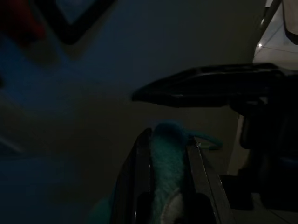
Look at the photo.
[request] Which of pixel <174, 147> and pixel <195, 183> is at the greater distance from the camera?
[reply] Pixel <174, 147>.
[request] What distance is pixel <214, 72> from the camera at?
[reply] 10 cm.
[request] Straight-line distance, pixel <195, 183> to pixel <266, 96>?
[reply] 7 cm.
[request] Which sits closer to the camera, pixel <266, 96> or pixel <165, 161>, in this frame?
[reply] Pixel <165, 161>.
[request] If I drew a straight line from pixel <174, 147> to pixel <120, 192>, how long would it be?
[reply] 3 cm.
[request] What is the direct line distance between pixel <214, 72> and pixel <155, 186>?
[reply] 7 cm.
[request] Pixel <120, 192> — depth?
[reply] 7 cm.
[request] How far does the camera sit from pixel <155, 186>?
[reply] 7 cm.
